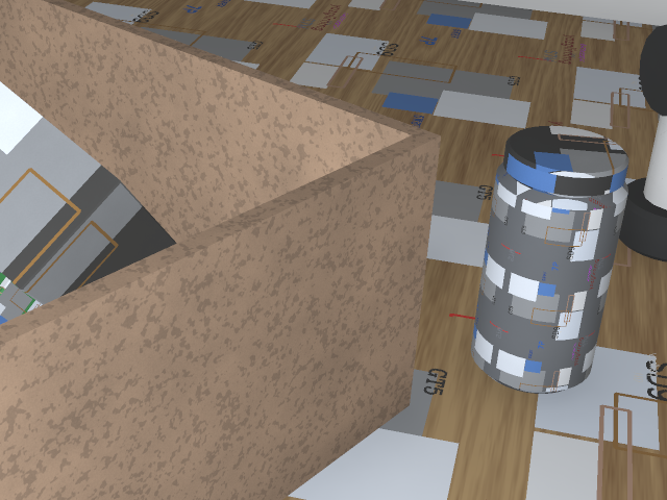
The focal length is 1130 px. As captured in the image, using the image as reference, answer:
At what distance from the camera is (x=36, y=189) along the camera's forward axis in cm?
51.8

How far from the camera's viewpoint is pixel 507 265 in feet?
2.106

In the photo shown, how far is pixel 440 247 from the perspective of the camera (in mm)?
830

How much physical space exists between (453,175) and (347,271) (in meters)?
0.407

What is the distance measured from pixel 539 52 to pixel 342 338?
0.747m

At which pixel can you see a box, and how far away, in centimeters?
(9, 174), 52.3 centimeters

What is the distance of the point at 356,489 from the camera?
59.1 cm

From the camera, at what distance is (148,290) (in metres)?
0.441

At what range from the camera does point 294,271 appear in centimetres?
51.5

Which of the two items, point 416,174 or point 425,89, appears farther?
point 425,89

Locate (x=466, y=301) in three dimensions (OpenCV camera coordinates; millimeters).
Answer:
(90, 35, 764)

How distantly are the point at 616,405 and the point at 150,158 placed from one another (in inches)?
12.75

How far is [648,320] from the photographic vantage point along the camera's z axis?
0.758 metres

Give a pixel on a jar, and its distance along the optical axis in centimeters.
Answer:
(548,257), 62.5 centimeters

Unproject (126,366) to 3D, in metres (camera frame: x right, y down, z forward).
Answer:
(-0.081, 0.046, 0.446)

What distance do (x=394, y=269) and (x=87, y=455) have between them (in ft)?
0.667

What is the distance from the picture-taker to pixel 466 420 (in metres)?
0.649
